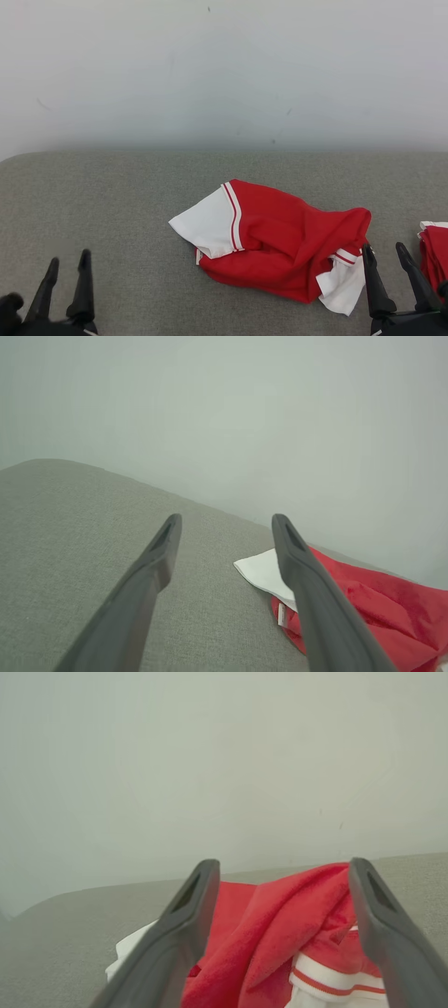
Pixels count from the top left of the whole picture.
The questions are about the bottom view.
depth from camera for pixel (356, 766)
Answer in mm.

around 536 mm

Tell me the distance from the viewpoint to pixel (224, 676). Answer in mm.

around 562 mm

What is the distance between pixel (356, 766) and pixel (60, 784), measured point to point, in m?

around 0.637 m

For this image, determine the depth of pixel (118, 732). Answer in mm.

around 682 mm

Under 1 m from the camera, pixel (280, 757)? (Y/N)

Y

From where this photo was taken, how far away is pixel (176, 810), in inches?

around 27.8 in

